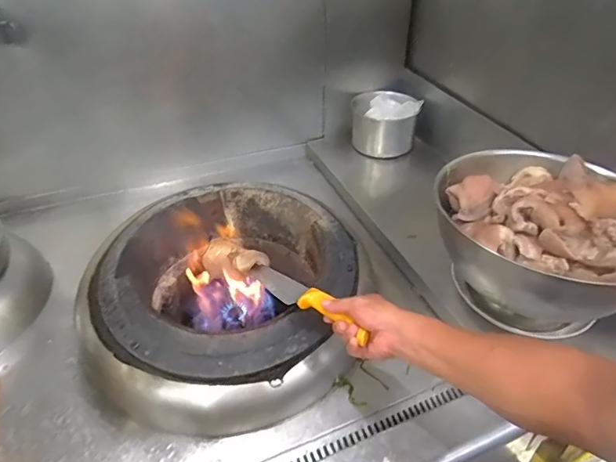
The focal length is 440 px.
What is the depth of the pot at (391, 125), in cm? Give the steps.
Edge pixels: (350, 107), (422, 107)
True size: about 20.7 cm
Apparent size = 422 - 350 = 72 px
Depth = focal length * true size / apparent size = 440 * 20.7 / 72 = 126.5 cm
